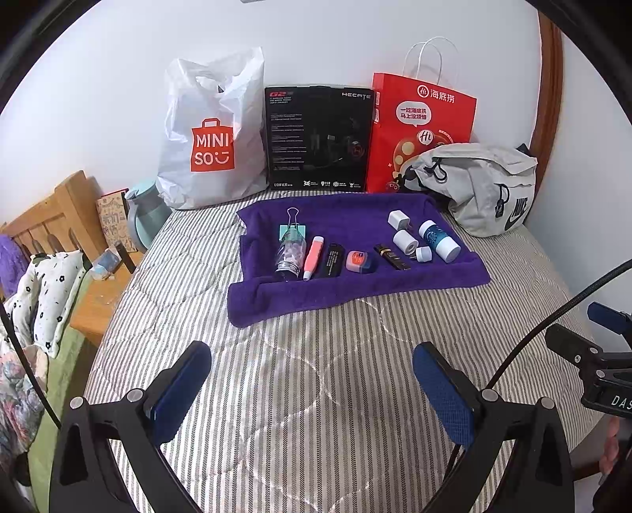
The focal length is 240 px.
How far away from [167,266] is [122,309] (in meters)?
0.109

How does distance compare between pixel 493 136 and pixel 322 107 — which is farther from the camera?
pixel 493 136

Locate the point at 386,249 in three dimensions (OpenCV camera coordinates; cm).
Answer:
(11.4, -3.6, 35.6)

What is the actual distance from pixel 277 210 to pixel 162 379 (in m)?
0.379

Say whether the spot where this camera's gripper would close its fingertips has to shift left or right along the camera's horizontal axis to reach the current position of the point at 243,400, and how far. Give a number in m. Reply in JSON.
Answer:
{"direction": "left", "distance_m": 0.070}

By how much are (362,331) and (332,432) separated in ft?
0.408

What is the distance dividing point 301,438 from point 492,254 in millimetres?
457

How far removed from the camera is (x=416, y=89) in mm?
327

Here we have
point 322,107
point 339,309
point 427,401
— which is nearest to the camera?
point 427,401

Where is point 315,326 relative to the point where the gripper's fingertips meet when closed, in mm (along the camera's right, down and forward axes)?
(4, 29, 154)

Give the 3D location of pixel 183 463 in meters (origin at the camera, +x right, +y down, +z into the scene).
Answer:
(-0.130, 0.192, 0.161)

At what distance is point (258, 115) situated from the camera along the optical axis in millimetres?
378

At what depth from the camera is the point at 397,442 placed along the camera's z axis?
0.605 feet

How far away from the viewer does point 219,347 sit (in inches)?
10.38

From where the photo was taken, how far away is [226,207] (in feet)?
1.577

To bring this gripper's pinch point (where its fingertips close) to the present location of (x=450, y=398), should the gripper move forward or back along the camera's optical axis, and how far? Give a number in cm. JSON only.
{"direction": "back", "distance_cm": 6.1}

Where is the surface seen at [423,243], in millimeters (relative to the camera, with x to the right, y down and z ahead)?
(193, -52, 387)

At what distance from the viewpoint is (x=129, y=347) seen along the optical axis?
250 mm

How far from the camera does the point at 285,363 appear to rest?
9.93 inches

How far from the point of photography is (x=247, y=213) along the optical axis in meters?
0.398

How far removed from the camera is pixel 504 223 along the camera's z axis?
15.04 inches

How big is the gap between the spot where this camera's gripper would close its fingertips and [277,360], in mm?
143

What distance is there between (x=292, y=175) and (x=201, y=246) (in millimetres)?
245

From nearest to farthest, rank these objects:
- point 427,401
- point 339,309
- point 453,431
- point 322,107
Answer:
1. point 453,431
2. point 427,401
3. point 339,309
4. point 322,107

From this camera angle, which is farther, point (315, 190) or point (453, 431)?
point (315, 190)

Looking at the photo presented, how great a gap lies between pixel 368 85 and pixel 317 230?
35.9cm
